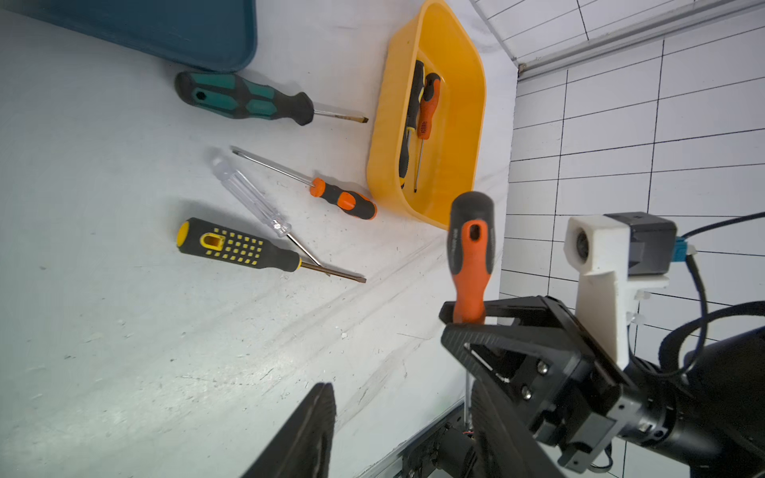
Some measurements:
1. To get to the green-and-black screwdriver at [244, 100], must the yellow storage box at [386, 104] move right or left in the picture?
left
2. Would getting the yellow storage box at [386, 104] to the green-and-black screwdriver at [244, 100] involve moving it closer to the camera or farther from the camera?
closer
